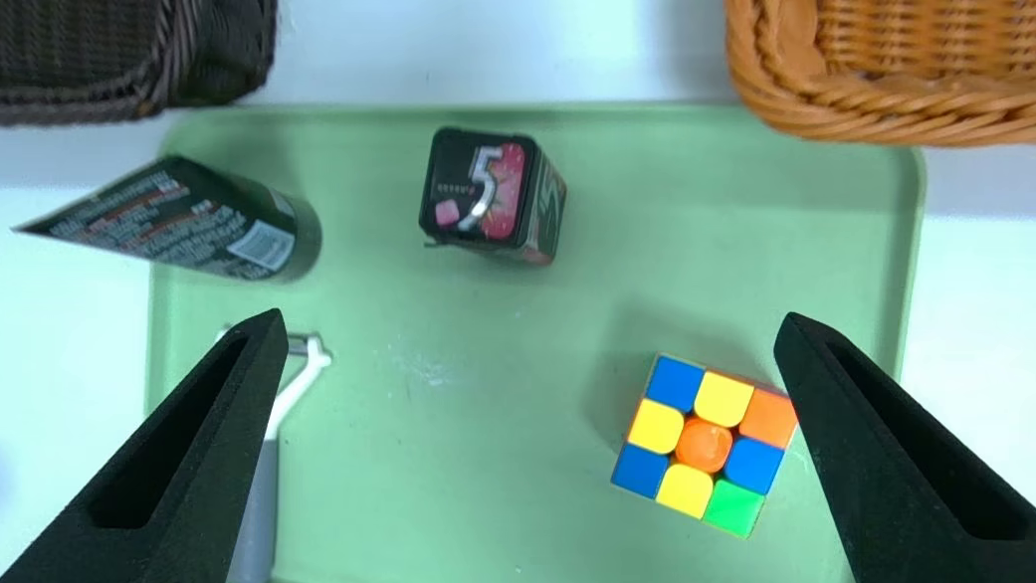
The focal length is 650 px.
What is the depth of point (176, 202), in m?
0.251
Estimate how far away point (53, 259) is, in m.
0.408
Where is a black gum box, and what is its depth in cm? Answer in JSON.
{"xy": [492, 210], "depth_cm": 23.9}
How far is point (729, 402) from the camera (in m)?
0.242
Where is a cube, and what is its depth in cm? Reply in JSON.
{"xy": [713, 426], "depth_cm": 24.5}
